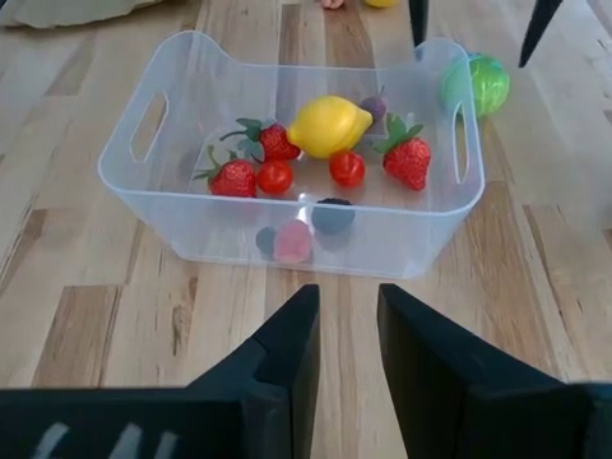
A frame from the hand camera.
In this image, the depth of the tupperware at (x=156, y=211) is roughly 222 millimeters.
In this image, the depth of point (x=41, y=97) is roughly 374 millimeters.
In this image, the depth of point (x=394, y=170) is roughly 289 millimeters.
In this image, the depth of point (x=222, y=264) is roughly 274 millimeters.
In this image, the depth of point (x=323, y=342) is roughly 243 millimeters.
